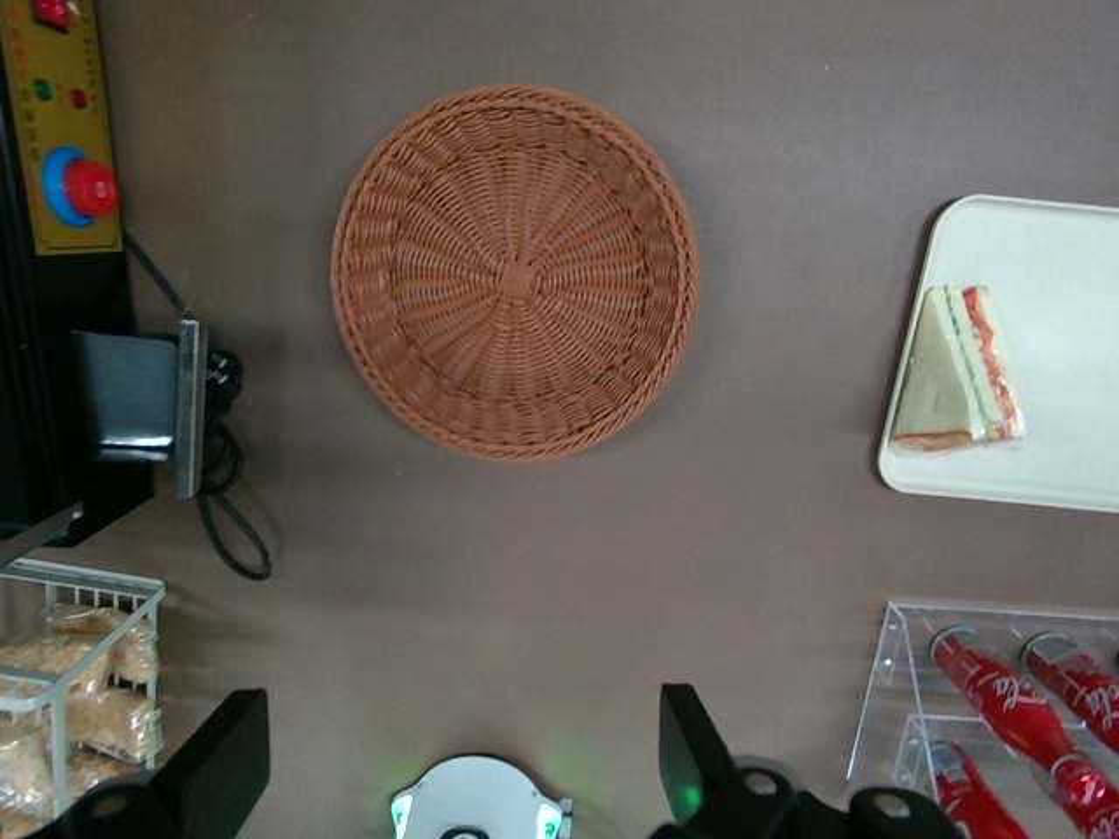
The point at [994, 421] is 10.0 cm above the table.
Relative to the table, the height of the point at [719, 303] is 0.0 cm.
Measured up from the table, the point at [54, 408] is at 10.8 cm.
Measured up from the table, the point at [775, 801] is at 51.8 cm.
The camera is 60.4 cm above the table.
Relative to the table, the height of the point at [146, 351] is 6.5 cm.
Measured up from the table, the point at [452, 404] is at 3.1 cm.
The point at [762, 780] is 51.3 cm above the table.
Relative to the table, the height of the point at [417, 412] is 5.2 cm.
